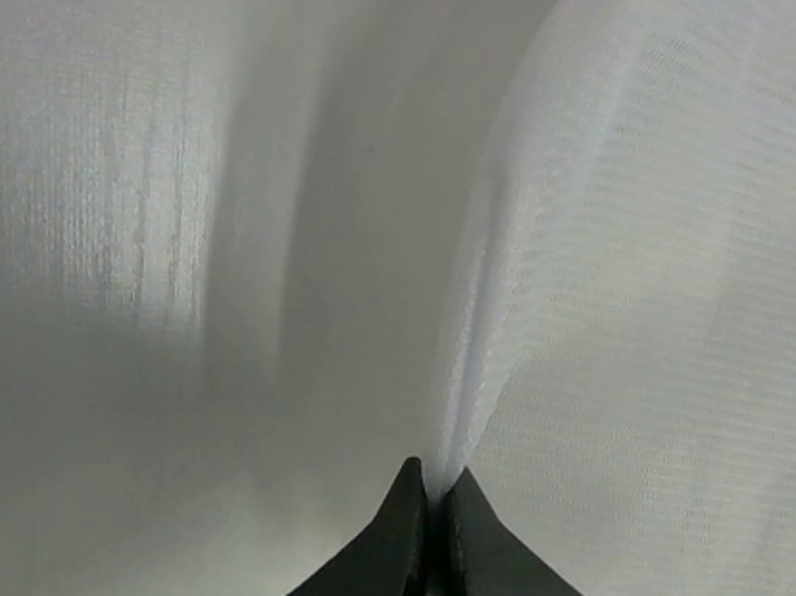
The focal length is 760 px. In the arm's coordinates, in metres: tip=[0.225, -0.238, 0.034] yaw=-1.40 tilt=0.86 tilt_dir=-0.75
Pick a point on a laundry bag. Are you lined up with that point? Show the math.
Laundry bag: pixel (737, 272)
Spot straight below the gripper: (358, 442)
Gap right in the image ≈ 0.092 m
Gap up in the image ≈ 0.030 m
Image right, in the arm's axes = (cos(yaw), sin(yaw)) = (cos(-1.40), sin(-1.40)) = (0.170, -0.985)
Image up, in the arm's axes = (-sin(yaw), cos(yaw)) = (0.985, 0.170)
Move = gap right × image right + gap up × image up = 0.092 × (0.170, -0.985) + 0.030 × (0.985, 0.170) = (0.045, -0.086) m
Target = tip + move = (0.225, -0.238) + (0.045, -0.086) = (0.270, -0.324) m
Distance to move = √(0.045² + (-0.086)²) = 0.097 m
Lined up (within 0.02 m)? 0.097 ≥ 0.02, so no
